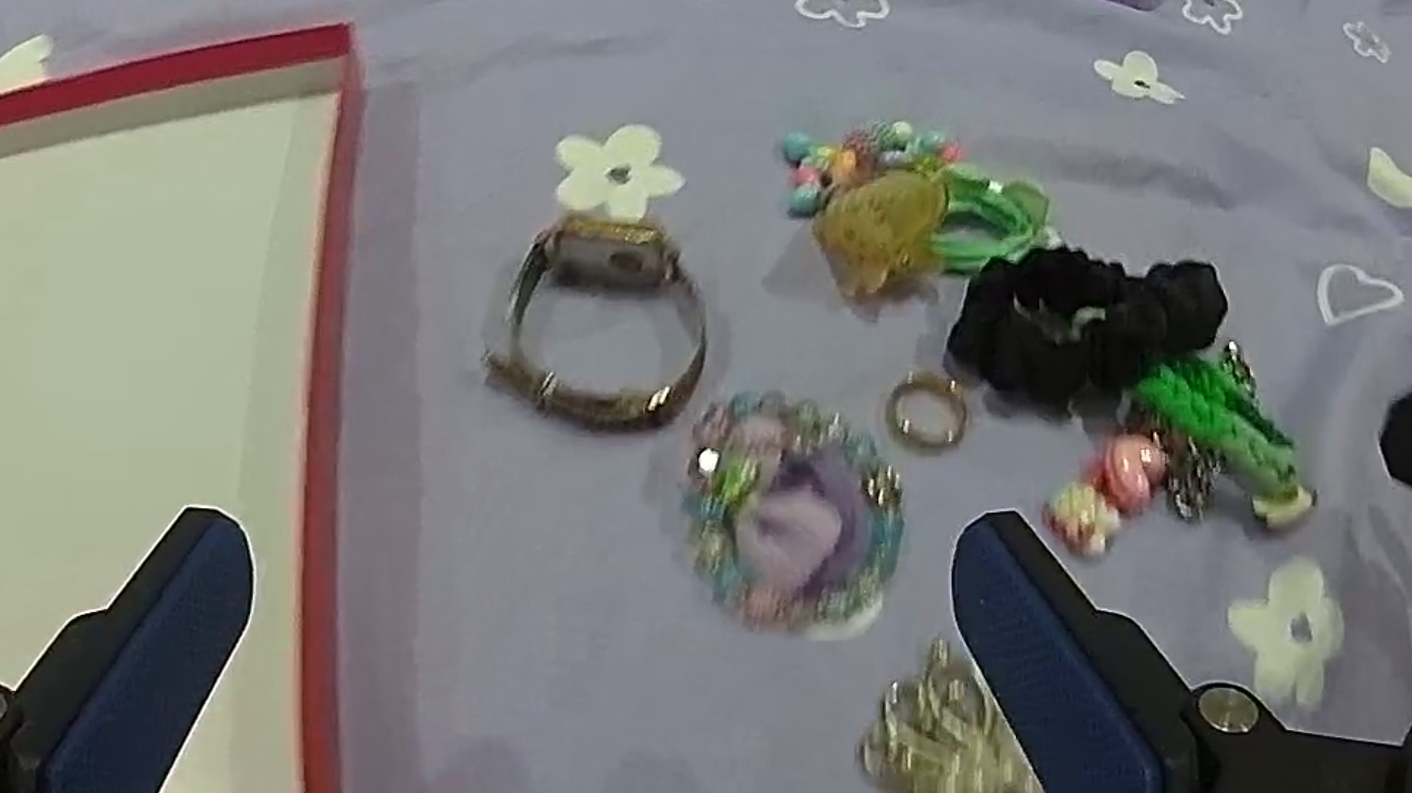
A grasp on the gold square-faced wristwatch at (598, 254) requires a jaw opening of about 0.060 m.
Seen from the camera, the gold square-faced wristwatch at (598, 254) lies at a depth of 0.264 m.
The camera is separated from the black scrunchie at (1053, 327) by 0.232 m.
